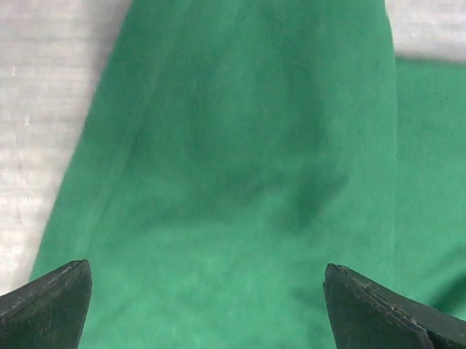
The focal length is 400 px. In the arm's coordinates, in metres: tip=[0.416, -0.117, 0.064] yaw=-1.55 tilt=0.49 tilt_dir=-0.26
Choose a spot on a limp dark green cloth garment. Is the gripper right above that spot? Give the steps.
Limp dark green cloth garment: pixel (280, 157)
Where the gripper would land: (192, 225)
Error right in the image ≈ 0.039 m
Error up in the image ≈ 0.032 m
Image right, in the arm's axes = (cos(yaw), sin(yaw)) = (cos(-1.55), sin(-1.55)) = (0.021, -1.000)
Image up, in the arm's axes = (-sin(yaw), cos(yaw)) = (1.000, 0.021)
Move = error right * image right + error up * image up = 0.039 * (0.021, -1.000) + 0.032 * (1.000, 0.021) = (0.033, -0.038) m
Goal = tip + move = (0.416, -0.117) + (0.033, -0.038) = (0.449, -0.155) m
Length of the move = sqrt(0.033^2 + (-0.038)^2) = 0.050 m
Lined up (within 0.02 m)? 0.050 >= 0.02, so no
